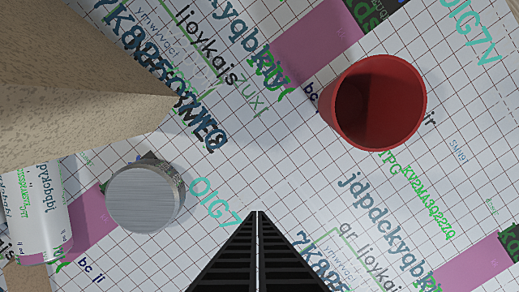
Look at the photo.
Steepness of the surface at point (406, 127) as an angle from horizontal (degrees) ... 82
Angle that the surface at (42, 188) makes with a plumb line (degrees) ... 33
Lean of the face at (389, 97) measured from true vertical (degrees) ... 7
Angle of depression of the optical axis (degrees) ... 80
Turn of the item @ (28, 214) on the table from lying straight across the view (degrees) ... 88
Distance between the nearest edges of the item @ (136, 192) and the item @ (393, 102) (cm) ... 18
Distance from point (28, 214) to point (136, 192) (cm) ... 11
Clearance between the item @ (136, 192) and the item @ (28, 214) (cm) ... 5
